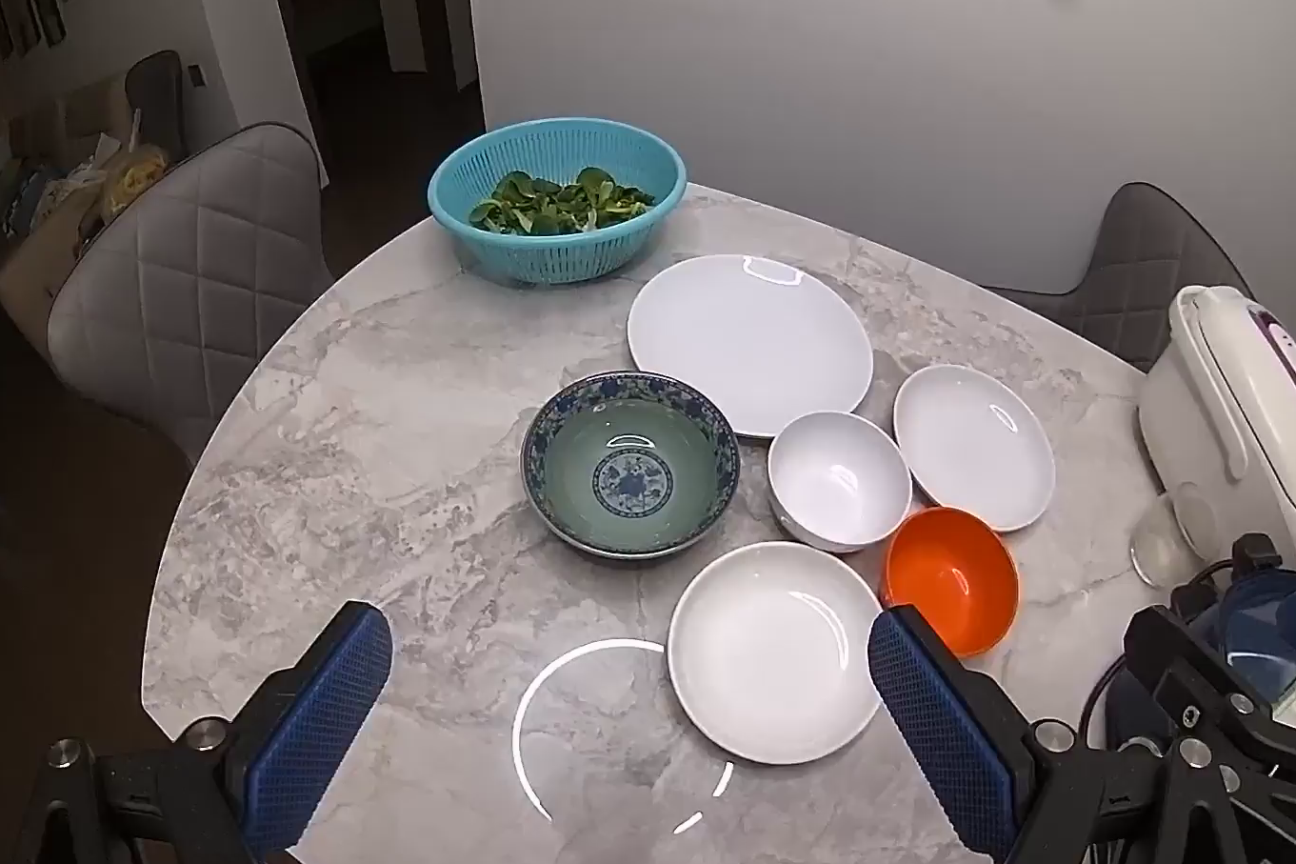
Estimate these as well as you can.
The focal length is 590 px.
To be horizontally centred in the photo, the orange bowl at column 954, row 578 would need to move left.
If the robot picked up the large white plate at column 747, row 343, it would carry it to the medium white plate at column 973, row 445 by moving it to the right in the frame.
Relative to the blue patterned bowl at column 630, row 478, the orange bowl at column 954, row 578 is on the right in the image.
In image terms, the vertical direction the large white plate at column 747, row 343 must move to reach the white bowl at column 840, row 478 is down.
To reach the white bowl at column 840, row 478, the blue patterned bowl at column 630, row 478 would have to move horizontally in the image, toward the right.
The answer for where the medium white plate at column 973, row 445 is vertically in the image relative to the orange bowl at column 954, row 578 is up.
